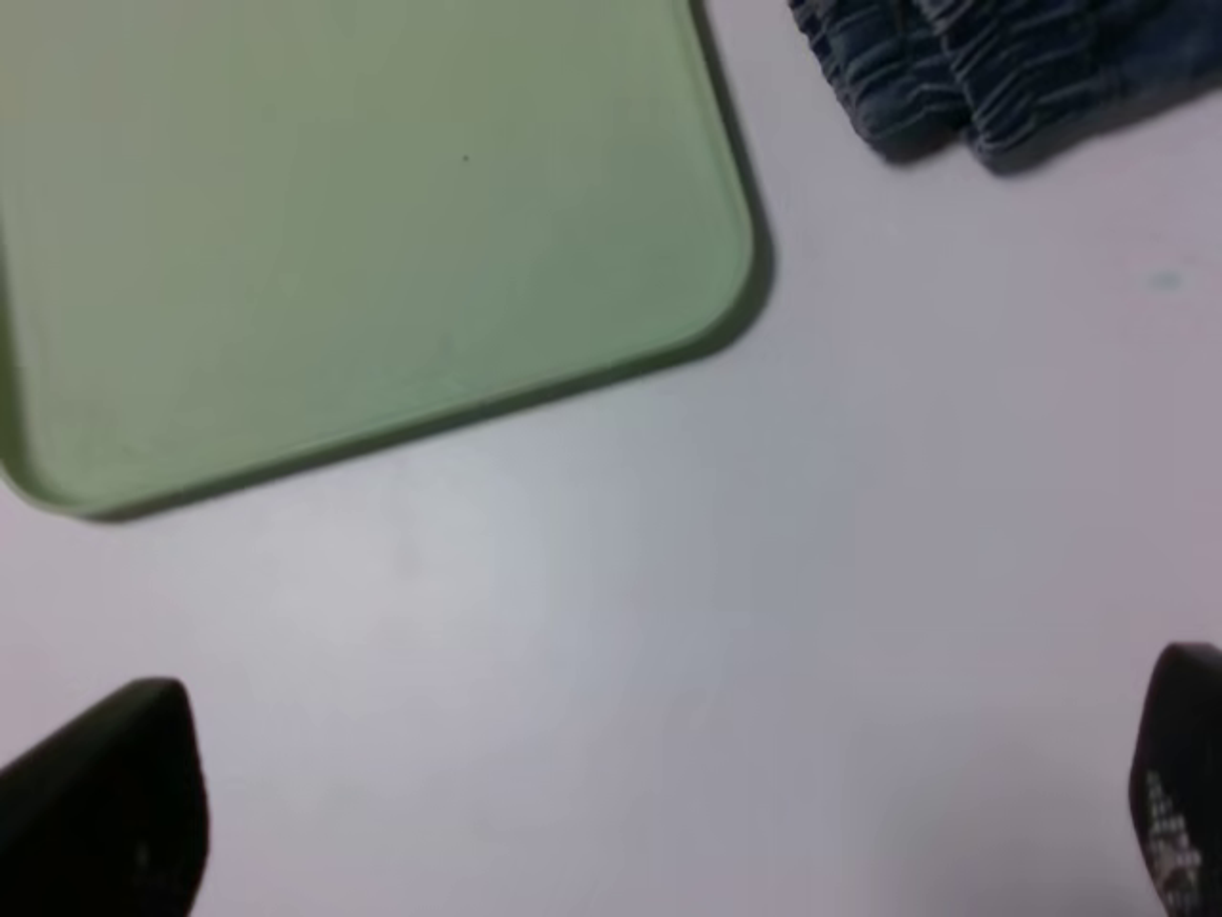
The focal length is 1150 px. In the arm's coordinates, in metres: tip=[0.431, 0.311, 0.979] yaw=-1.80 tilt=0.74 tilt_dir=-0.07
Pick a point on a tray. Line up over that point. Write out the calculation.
Tray: pixel (346, 230)
Spot straight below the gripper: (741, 814)
Offset right in the image: about -0.119 m
Offset up in the image: about 0.182 m
Image right, in the arm's axes = (cos(yaw), sin(yaw)) = (cos(-1.80), sin(-1.80)) = (-0.227, -0.974)
Image up, in the arm's axes = (-sin(yaw), cos(yaw)) = (0.974, -0.227)
Move = offset right * image right + offset up * image up = -0.119 * (-0.227, -0.974) + 0.182 * (0.974, -0.227) = (0.204, 0.075) m
Target = tip + move = (0.431, 0.311) + (0.204, 0.075) = (0.635, 0.386) m
Length of the move = sqrt(0.204^2 + 0.075^2) = 0.217 m
Lined up to begin with (within 0.02 m)? 0.217 >= 0.02, so no
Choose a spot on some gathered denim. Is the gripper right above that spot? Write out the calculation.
Gathered denim: pixel (955, 79)
Spot straight below the gripper: (741, 814)
Offset right in the image: about 0.068 m
Offset up in the image: about 0.185 m
Image right, in the arm's axes = (cos(yaw), sin(yaw)) = (cos(-1.80), sin(-1.80)) = (-0.227, -0.974)
Image up, in the arm's axes = (-sin(yaw), cos(yaw)) = (0.974, -0.227)
Move = offset right * image right + offset up * image up = 0.068 * (-0.227, -0.974) + 0.185 * (0.974, -0.227) = (0.165, -0.108) m
Target = tip + move = (0.431, 0.311) + (0.165, -0.108) = (0.596, 0.203) m
Length of the move = sqrt(0.165^2 + (-0.108)^2) = 0.197 m
Lined up (within 0.02 m)? 0.197 >= 0.02, so no
